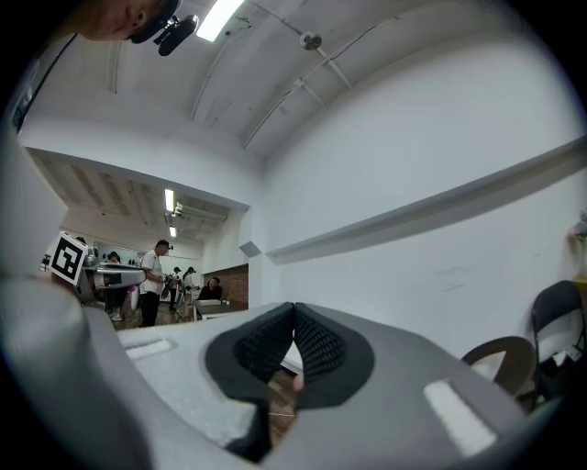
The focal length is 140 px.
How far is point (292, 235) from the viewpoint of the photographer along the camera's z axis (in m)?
1.398

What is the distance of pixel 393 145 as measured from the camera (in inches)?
30.62

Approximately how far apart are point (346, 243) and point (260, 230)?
3.598 ft

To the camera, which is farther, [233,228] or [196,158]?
[233,228]

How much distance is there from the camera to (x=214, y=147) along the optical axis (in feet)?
5.547

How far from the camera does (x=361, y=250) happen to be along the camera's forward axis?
1016 millimetres

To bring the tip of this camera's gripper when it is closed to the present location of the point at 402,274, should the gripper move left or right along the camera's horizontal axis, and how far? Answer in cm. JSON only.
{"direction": "right", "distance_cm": 72.2}

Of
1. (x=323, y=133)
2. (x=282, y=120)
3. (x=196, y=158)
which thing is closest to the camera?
(x=323, y=133)

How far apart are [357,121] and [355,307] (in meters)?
1.645

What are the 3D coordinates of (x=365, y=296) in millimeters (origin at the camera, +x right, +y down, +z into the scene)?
(526, 468, 907)

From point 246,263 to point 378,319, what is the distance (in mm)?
2001

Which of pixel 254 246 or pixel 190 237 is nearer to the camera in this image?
pixel 254 246

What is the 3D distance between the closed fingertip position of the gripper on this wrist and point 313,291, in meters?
1.273

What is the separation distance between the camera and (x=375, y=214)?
32.58 inches

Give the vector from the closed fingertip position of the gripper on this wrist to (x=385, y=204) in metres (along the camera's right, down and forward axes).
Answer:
(0.593, -0.244, 0.680)

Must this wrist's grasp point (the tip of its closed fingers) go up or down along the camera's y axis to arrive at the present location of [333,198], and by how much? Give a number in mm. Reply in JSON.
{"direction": "up", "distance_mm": 345}

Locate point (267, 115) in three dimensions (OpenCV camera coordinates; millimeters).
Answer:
(-372, -1626, 1532)

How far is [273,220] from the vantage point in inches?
66.88

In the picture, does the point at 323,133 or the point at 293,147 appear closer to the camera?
the point at 323,133

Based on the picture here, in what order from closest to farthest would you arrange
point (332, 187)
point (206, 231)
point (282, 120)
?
1. point (332, 187)
2. point (282, 120)
3. point (206, 231)

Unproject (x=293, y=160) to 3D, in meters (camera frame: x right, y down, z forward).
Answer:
(-0.008, -0.952, 1.660)

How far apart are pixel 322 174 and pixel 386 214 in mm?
703

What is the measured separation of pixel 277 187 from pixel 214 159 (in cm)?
101.4

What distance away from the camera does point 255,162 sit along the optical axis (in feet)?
7.104

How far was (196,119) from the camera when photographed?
1.529 metres

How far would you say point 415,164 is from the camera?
0.661 meters

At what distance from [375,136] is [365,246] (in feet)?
2.959
